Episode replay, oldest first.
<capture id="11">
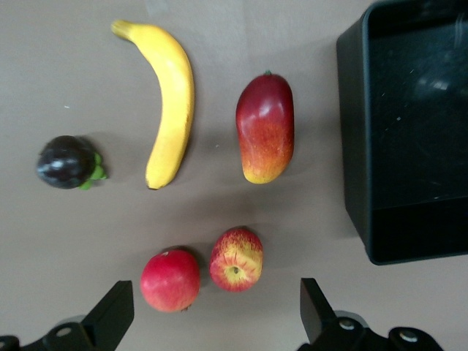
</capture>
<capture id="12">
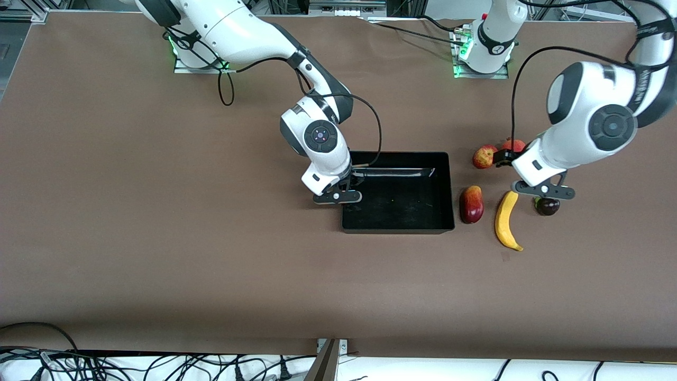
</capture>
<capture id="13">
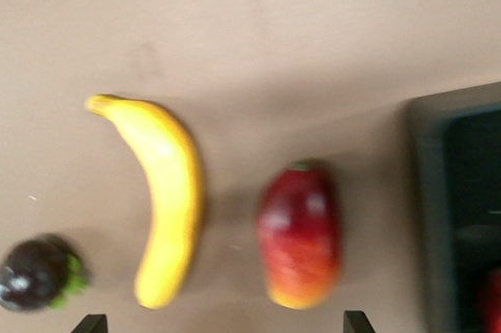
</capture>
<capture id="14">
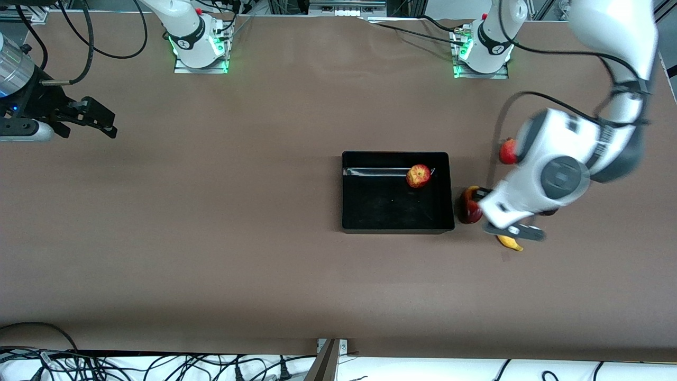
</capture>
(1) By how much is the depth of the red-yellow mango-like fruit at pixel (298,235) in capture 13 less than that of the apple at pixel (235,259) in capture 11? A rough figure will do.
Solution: 2 in
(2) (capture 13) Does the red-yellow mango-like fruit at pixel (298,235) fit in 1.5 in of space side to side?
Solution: No
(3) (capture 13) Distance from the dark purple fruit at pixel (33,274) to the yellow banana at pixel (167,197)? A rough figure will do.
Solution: 5 in
